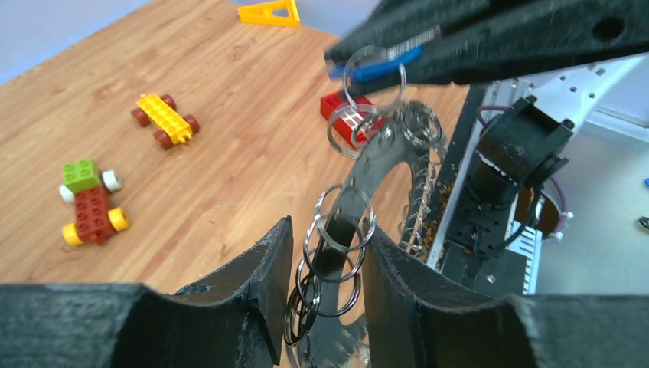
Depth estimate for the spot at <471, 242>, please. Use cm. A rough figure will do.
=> 42 cm
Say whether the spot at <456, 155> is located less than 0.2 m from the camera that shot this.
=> no
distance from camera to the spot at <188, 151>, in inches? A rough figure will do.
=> 19 in
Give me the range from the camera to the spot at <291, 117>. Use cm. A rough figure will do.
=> 54 cm
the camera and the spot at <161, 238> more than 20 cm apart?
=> yes
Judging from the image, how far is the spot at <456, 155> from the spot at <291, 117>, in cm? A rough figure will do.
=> 27 cm
